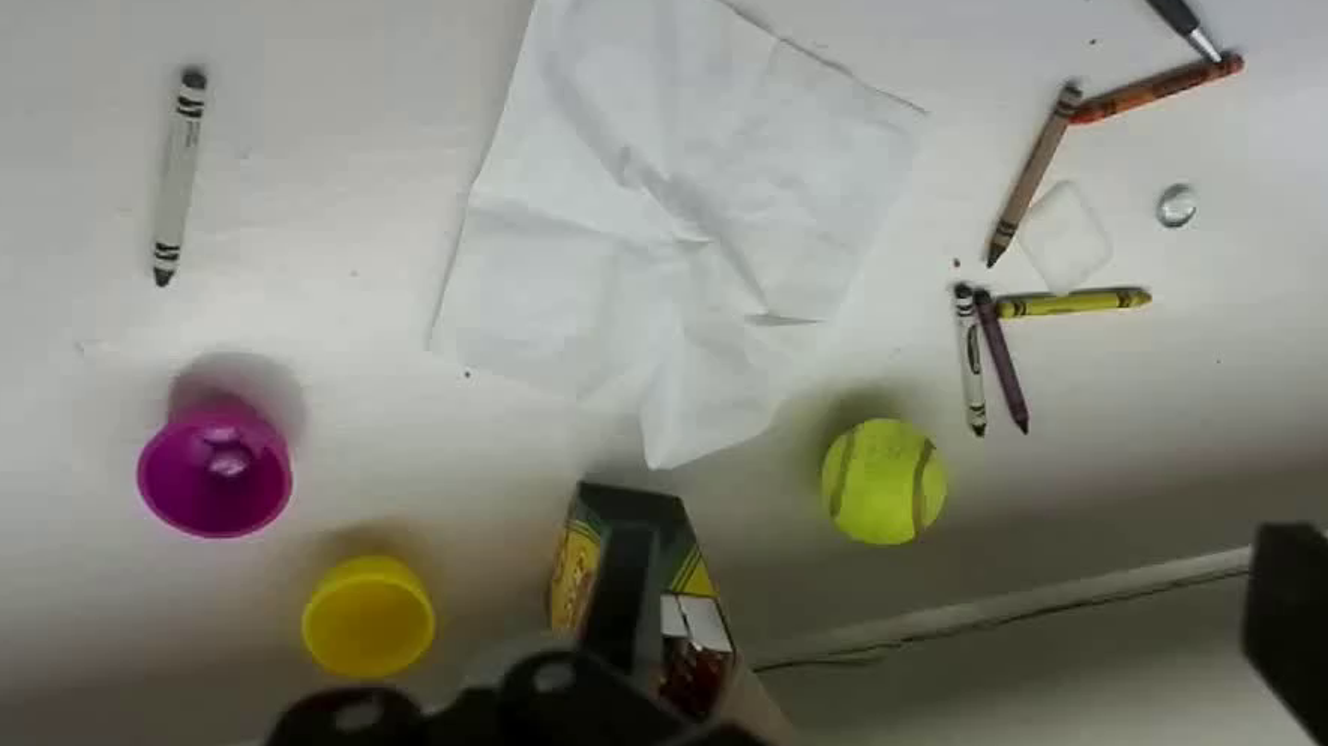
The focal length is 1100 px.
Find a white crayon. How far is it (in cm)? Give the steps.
Position in the image: (177, 179)
Edges: (160, 286), (195, 68)
Apparent span = √((195 - 160)² + (286 - 68)²) = 221 px
True span ≈ 8.9 cm
Distance from the camera = focal length × true span / apparent span = 1100 × 8.9 / 221 = 44.3 cm
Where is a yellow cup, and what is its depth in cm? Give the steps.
Position in the image: (368, 619)
Edges: (300, 617), (435, 617)
Apparent span = 435 - 300 = 135 px
True span ≈ 5.9 cm
Distance from the camera = focal length × true span / apparent span = 1100 × 5.9 / 135 = 48.1 cm
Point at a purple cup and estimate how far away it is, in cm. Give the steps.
Position in the image: (216, 473)
Edges: (166, 522), (268, 420)
Apparent span = √((268 - 166)² + (522 - 420)²) = 144 px
True span ≈ 6.0 cm
Distance from the camera = focal length × true span / apparent span = 1100 × 6.0 / 144 = 45.8 cm
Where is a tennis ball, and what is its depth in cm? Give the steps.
Position in the image: (886, 481)
Edges: (820, 482), (947, 482)
Apparent span = 947 - 820 = 127 px
True span ≈ 6.2 cm
Distance from the camera = focal length × true span / apparent span = 1100 × 6.2 / 127 = 53.7 cm
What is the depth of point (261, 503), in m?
0.48
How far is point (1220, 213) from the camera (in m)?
0.56
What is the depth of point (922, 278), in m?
0.54
